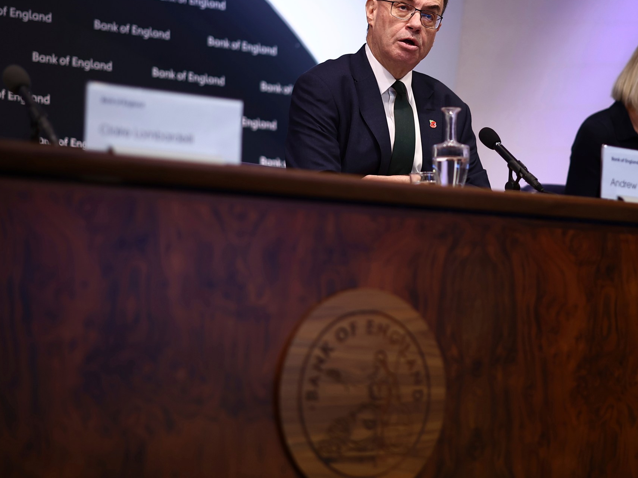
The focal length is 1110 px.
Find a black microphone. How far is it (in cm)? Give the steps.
Location: (25, 91)
Endpoints: (9, 66), (55, 146)
Span in the image = √((55 − 9)² + (146 − 66)²) = 92 px
Real span ≈ 17.5 cm
Distance = focal length × real span ÷ span in the image = 1110 × 17.5 ÷ 92 = 211.1 cm
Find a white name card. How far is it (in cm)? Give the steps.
Location: (161, 123)
Endpoints: (85, 113), (241, 134)
Span in the image = √((241 − 85)² + (134 − 113)²) = 157 px
Real span ≈ 25.3 cm
Distance = focal length × real span ÷ span in the image = 1110 × 25.3 ÷ 157 = 178.9 cm
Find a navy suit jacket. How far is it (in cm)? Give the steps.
Location: (361, 120)
Endpoints: (290, 112), (472, 132)
Span in the image = √((472 − 290)² + (132 − 112)²) = 183 px
Real span ≈ 44.4 cm
Distance = focal length × real span ÷ span in the image = 1110 × 44.4 ÷ 183 = 269.3 cm
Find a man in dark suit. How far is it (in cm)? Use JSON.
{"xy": [380, 91], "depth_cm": 277.0}
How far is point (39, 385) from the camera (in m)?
1.686
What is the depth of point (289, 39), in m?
3.577
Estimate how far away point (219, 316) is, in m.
1.766
